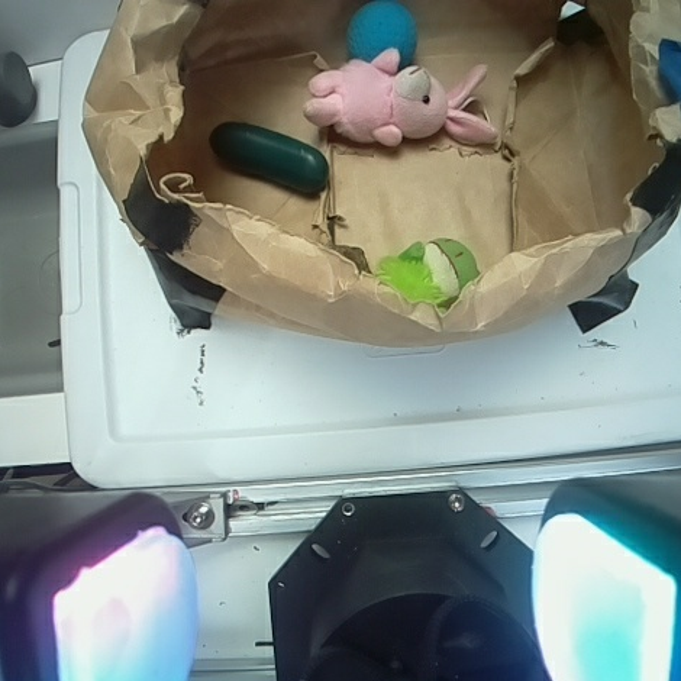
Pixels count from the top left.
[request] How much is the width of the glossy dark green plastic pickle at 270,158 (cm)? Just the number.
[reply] 2.8
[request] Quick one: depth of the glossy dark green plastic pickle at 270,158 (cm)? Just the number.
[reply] 26.8
